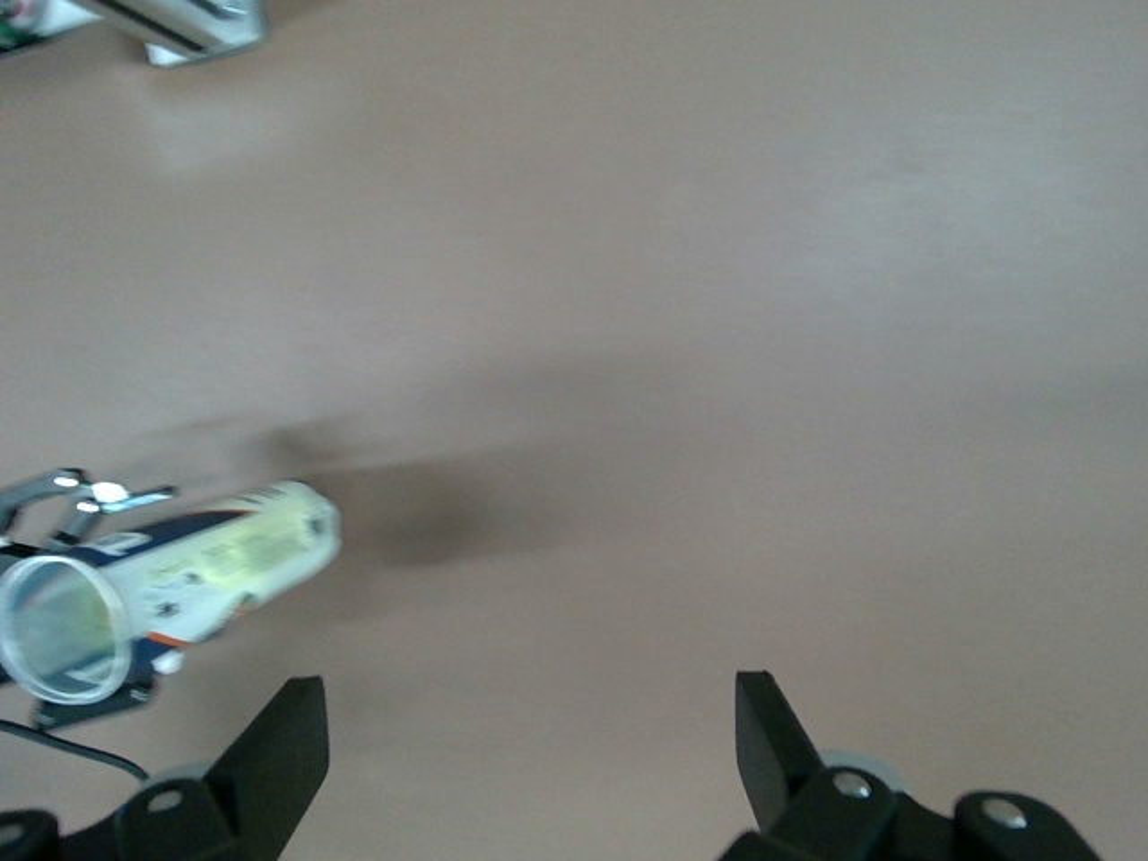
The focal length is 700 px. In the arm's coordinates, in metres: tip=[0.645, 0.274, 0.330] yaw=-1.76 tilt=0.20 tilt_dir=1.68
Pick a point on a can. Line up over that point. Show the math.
Can: at (133, 614)
Going straight down, the gripper lands at: (648, 436)
Error right in the image ≈ -0.215 m
Error up in the image ≈ -0.047 m
Image right, in the arm's axes = (cos(yaw), sin(yaw)) = (cos(-1.76), sin(-1.76)) = (-0.188, -0.982)
Image up, in the arm's axes = (-sin(yaw), cos(yaw)) = (0.982, -0.188)
Move = error right × image right + error up × image up = -0.215 × (-0.188, -0.982) + (-0.047) × (0.982, -0.188) = (-0.006, 0.220) m
New position = tip + move = (0.645, 0.274) + (-0.006, 0.220) = (0.639, 0.494) m
Length of the move = √((-0.006)² + 0.220²) = 0.220 m
Lined up already (within 0.02 m)? 0.220 ≥ 0.02, so no
